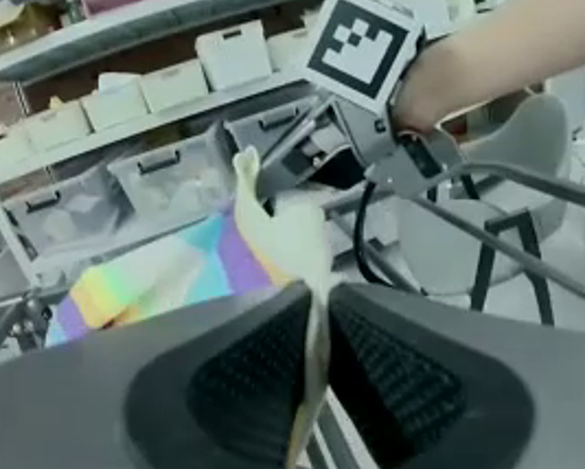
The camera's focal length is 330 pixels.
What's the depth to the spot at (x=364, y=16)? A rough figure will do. 16 cm
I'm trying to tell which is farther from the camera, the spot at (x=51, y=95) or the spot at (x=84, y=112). the spot at (x=51, y=95)
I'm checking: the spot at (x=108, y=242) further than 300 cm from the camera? no
